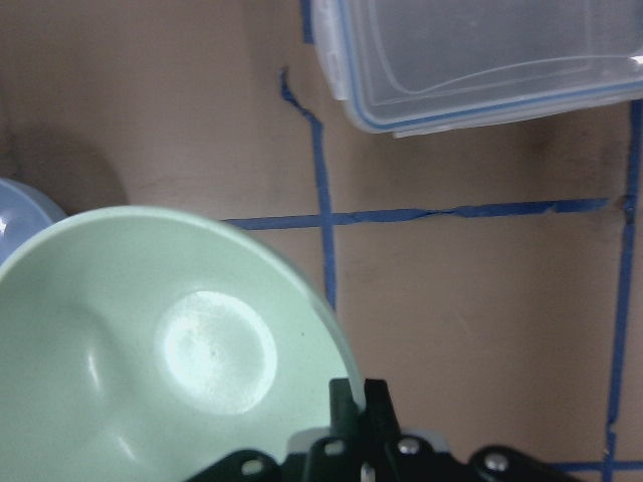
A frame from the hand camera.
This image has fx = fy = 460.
The distance from the camera to the spot at (592, 324) is 38.2 centimetres.
The camera sees the spot at (544, 331) at a depth of 38.6 centimetres.
The real-world distance between the spot at (544, 331) and the spot at (592, 324) is approximately 3.9 centimetres.
The spot at (369, 207) sits 37.2 centimetres from the camera.
The camera is separated from the spot at (605, 117) by 34.4 centimetres.
